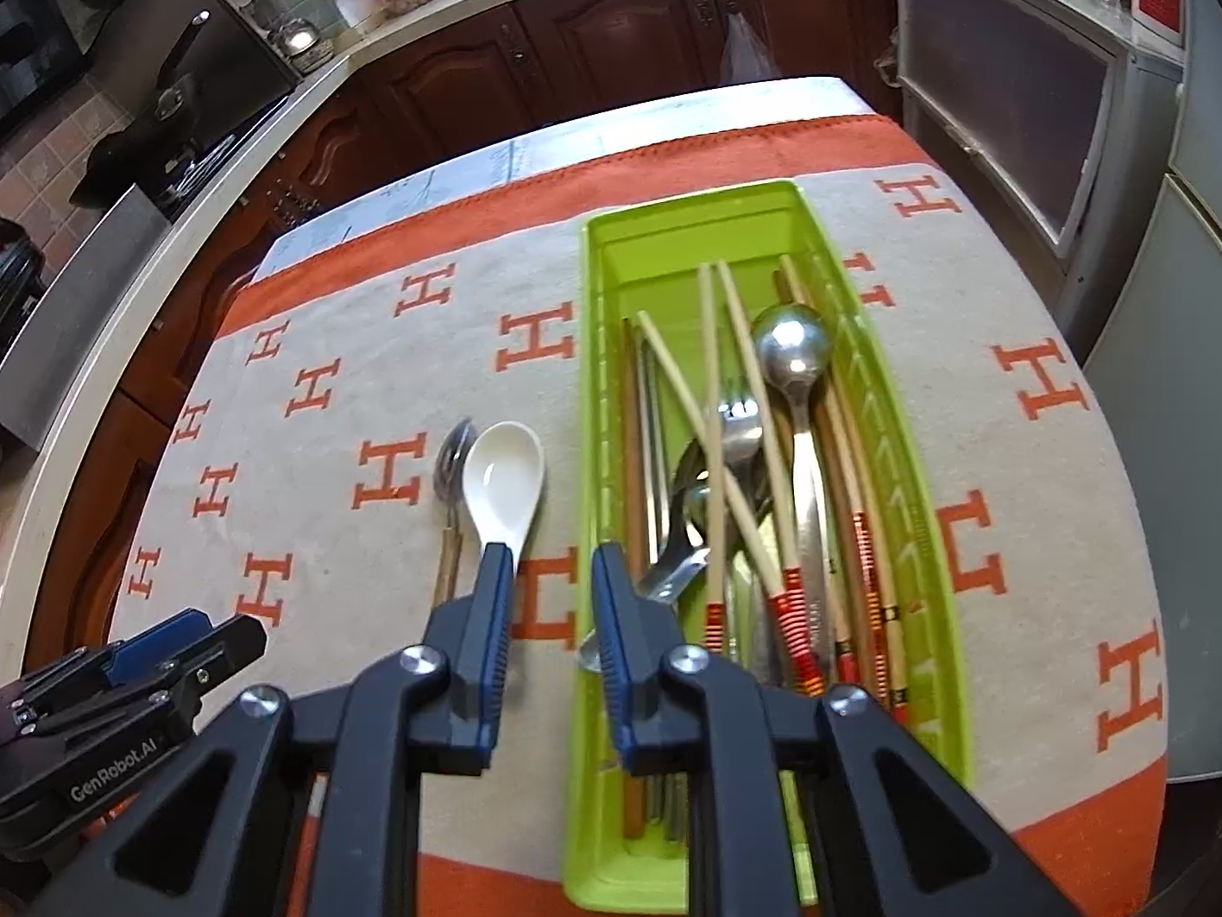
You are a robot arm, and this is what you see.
Considering only the image's vertical axis, to reach the wooden handle, which way does the metal spoon at column 795, row 354 need to move?
=> down
Against the metal spoon at column 795, row 354, is the white ceramic spoon at column 501, row 483 positioned right or left in this shot?
=> left
The green utensil tray at column 601, row 363 stays put; if you carried the metal spoon at column 795, row 354 there, would you move it right or left across the image?
=> left
